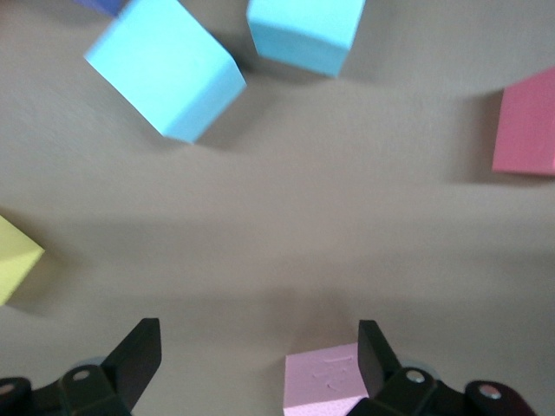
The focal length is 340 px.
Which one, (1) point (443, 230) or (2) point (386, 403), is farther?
(1) point (443, 230)

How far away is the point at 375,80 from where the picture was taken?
0.239 metres

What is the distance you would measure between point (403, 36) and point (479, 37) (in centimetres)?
5.3

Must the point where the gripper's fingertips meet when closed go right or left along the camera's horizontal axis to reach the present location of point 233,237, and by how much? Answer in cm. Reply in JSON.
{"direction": "left", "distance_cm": 2.5}

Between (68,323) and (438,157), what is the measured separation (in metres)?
0.316

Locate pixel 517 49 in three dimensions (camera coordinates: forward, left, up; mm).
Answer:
(233, -166, 113)

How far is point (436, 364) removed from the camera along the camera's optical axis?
262 mm

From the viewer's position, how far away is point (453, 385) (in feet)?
0.864

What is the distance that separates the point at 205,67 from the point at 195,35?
1.8cm

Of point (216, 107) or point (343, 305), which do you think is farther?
point (343, 305)

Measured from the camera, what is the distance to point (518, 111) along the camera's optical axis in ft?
0.720

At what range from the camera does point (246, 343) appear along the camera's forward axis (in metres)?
0.266

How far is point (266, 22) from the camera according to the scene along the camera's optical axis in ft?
0.599

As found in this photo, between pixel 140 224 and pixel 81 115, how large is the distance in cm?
9.2

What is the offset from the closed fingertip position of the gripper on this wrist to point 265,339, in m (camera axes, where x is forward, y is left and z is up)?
(0.100, 0.001, -0.039)

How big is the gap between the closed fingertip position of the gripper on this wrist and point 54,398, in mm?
86

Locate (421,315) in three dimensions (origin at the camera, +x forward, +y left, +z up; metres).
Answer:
(0.258, -0.109, -0.080)

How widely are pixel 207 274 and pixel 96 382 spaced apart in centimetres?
16.1

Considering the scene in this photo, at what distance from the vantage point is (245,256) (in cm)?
25.8

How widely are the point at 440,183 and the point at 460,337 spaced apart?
121 millimetres

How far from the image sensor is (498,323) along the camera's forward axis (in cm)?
25.6

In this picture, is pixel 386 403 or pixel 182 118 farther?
pixel 182 118

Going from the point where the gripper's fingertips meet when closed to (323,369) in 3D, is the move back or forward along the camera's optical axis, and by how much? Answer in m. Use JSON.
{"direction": "forward", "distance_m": 0.074}

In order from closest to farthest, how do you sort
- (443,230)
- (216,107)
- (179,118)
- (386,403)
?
(386,403), (179,118), (216,107), (443,230)

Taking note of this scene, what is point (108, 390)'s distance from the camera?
0.092 m

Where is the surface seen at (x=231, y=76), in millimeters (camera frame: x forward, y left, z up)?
(205, 30, 83)

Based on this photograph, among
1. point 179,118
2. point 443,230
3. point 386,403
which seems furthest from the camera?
point 443,230
